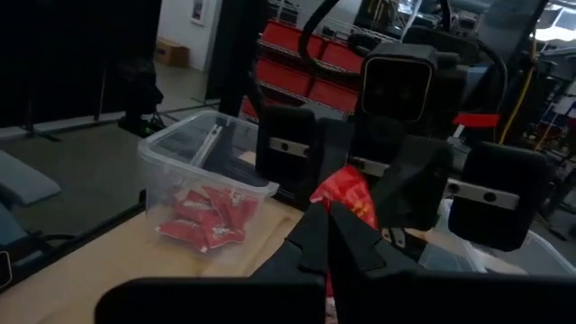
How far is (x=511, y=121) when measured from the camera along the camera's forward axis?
99.6 cm

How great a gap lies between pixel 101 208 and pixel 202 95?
251.1 centimetres

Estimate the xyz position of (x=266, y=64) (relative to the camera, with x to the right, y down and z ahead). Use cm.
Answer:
(-21.5, -88.4, 260.7)

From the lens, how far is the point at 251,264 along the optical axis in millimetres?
451

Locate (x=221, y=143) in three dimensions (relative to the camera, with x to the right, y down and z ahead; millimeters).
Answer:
(-151, -44, 642)

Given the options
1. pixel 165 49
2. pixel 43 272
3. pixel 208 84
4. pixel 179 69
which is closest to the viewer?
pixel 43 272

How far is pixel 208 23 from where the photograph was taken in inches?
168.25

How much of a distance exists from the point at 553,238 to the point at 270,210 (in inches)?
163.35

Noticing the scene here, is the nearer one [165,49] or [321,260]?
[321,260]

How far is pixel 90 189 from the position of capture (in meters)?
1.73

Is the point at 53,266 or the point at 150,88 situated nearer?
the point at 53,266

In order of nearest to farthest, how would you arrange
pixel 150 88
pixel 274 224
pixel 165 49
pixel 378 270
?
pixel 378 270 < pixel 274 224 < pixel 150 88 < pixel 165 49

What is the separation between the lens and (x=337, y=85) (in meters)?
2.54

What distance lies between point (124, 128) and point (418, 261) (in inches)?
28.72

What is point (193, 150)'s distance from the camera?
56.5cm

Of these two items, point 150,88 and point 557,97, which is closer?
point 150,88

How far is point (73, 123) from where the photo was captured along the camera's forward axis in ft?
7.58

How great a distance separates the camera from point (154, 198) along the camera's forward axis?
39.4 cm

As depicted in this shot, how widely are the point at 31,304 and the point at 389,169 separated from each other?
383 mm

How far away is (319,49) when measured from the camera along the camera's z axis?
2483 mm

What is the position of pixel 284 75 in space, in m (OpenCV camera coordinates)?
(-0.054, -0.785, 2.601)

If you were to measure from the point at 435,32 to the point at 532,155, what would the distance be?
127mm

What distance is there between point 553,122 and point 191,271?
5.30m
